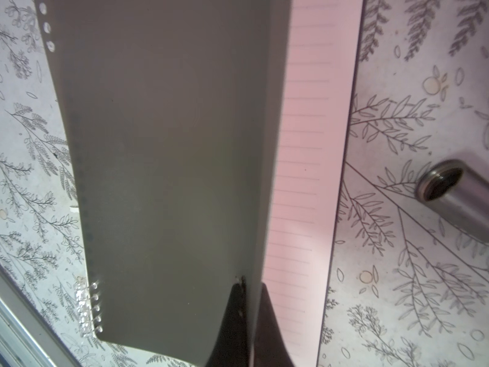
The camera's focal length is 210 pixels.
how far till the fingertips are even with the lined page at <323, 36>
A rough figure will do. 2 in
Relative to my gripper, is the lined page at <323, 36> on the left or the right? Right
